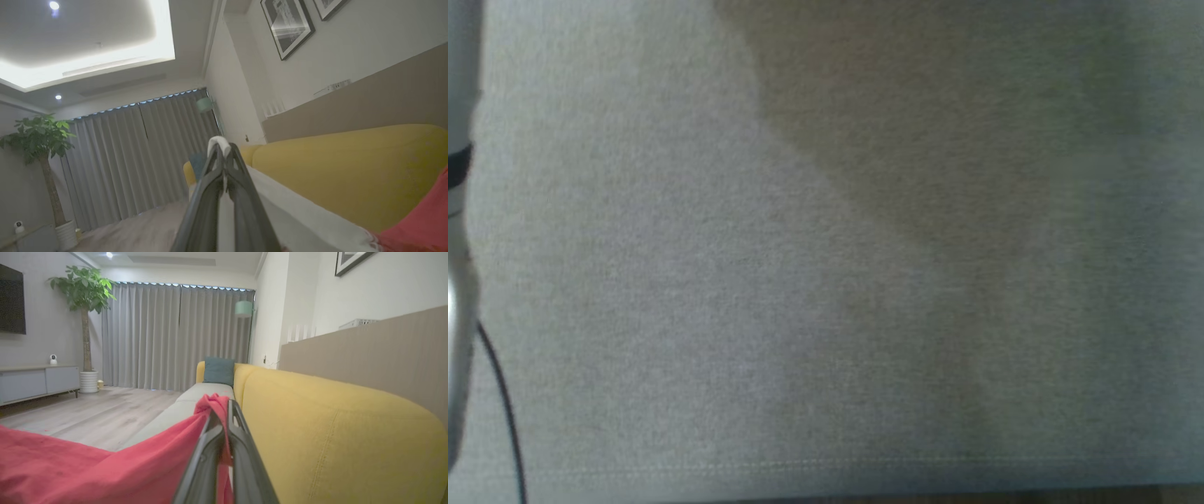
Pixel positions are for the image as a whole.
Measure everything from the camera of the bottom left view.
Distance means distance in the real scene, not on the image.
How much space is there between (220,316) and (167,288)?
45.09 inches

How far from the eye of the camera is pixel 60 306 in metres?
2.475

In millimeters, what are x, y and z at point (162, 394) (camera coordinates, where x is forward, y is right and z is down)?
(3279, -1164, 37)

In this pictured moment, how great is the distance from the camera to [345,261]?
106.9 cm

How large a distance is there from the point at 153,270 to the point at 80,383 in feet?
7.974

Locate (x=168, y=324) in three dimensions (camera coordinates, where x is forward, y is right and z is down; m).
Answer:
(3.390, -1.104, -1.338)

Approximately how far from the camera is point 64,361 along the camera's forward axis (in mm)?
2647

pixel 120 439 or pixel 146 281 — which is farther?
pixel 146 281

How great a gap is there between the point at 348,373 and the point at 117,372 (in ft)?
13.041

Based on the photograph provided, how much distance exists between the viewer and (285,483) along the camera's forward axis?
40.8 centimetres

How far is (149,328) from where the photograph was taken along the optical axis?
340.8 cm

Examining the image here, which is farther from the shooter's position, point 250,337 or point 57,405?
point 250,337

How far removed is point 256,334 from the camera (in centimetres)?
283.7

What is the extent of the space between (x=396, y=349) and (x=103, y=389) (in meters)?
4.026

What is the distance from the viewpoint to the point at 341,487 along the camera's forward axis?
311 mm

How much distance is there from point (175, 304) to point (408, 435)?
3740 mm

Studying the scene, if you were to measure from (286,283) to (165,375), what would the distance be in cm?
278.8

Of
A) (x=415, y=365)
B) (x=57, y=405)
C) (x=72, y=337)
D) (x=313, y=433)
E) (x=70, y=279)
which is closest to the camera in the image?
(x=313, y=433)

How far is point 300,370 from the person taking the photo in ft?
3.747

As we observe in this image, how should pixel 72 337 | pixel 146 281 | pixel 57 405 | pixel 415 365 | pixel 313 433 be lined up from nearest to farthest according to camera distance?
pixel 313 433, pixel 415 365, pixel 57 405, pixel 72 337, pixel 146 281

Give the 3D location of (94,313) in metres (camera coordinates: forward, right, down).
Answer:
(3.191, -2.461, -1.491)

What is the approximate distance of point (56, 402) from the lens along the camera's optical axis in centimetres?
223.6

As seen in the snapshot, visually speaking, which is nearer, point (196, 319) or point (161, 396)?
point (161, 396)
